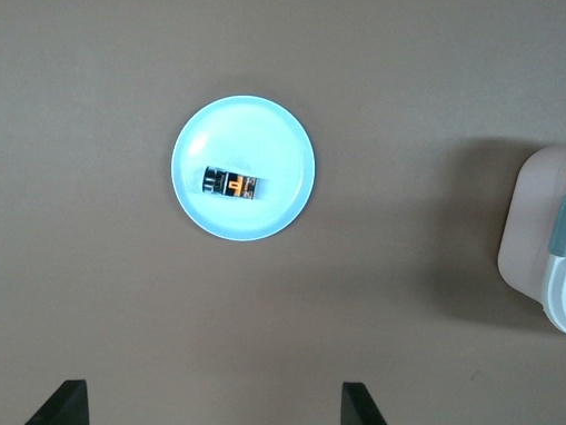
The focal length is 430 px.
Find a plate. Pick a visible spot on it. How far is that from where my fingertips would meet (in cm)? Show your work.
Where the fingertips would meet: at (214, 405), depth ≈ 16.4 cm
Plate: at (260, 127), depth ≈ 56.2 cm
Forward = object depth − fingertip depth = 56.2 − 16.4 = 39.8 cm
Right of the fingertips ≈ 3.5 cm
Down from the fingertips ≈ -21.3 cm
Distance = √(forward² + right² + down²) = √(39.8² + 3.5² + (-21.3)²) = 45.3 cm
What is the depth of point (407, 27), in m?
0.547
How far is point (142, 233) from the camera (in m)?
0.592
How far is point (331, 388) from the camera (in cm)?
63.2
